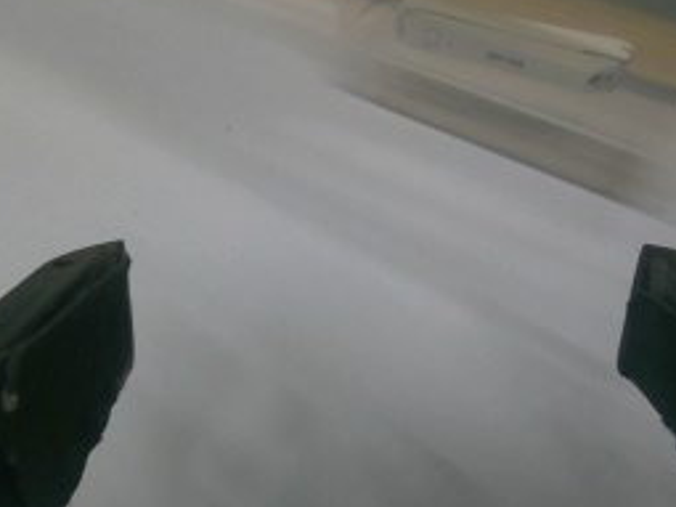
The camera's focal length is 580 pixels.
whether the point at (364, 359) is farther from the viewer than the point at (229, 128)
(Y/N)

N

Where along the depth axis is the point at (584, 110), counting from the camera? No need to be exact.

16 cm

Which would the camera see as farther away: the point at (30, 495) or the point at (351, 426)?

the point at (351, 426)

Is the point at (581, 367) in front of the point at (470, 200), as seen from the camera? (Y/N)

Y

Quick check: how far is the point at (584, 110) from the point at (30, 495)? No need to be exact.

16 cm

